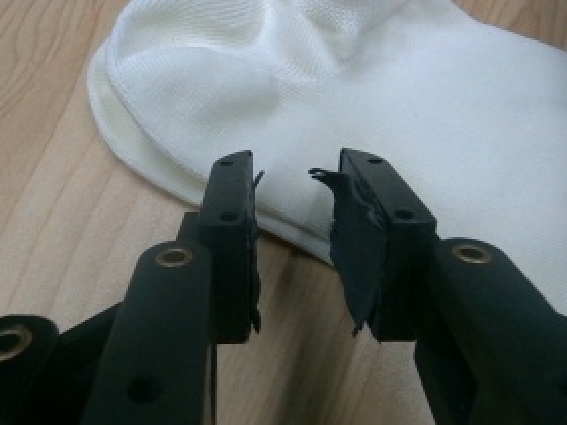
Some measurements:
The spot at 167,43 has a depth from the camera of 11.5 cm.
Depth-wise, of the spot at 270,318 and the spot at 408,37, the nearer is the spot at 270,318.
The distance between the lens and the spot at 41,197 is 11.9 cm.
A string stretched from the spot at 51,152 to the spot at 408,37 would measure 11.1 cm.
From the look of it, the spot at 51,152 is 12.5 cm from the camera.
